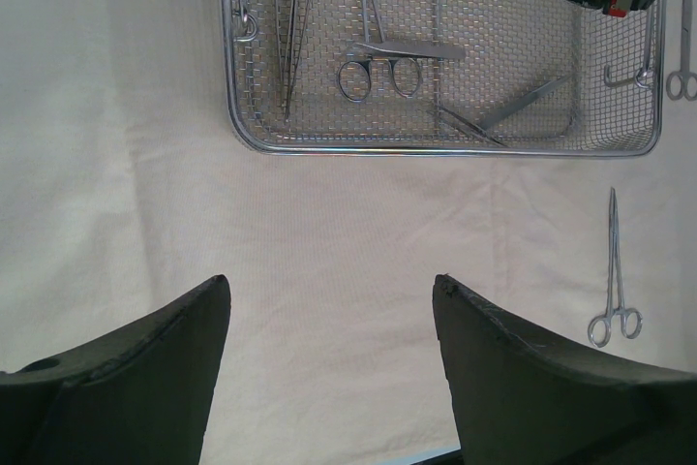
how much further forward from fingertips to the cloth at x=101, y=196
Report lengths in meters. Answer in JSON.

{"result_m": 0.111}

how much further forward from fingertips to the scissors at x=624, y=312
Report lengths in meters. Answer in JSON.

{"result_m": 0.130}

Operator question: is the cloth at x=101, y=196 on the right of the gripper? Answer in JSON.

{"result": false}

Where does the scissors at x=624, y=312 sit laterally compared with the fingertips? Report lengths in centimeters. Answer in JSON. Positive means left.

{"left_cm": -30.7}

